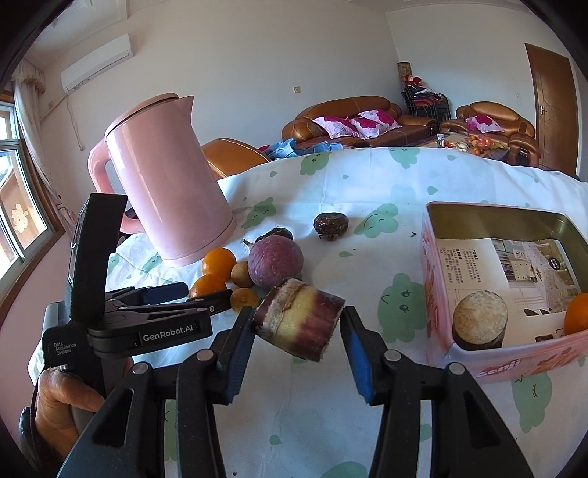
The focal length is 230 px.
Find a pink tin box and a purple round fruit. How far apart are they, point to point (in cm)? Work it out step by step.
Pink tin box: at (444, 220), depth ≈ 18.6 cm
Purple round fruit: at (276, 257), depth ≈ 18.2 cm
Offset across the image ≈ 16.5 cm
Depth offset = 18.6 - 18.2 = 0.4 cm
Distance = √(offset across the image² + depth offset²) = √(16.5² + 0.4²) = 16.5 cm
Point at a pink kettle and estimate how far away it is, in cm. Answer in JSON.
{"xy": [151, 145], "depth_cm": 20.9}
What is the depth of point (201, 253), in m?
0.294
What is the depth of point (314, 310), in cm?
9.8
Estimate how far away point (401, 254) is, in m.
0.207
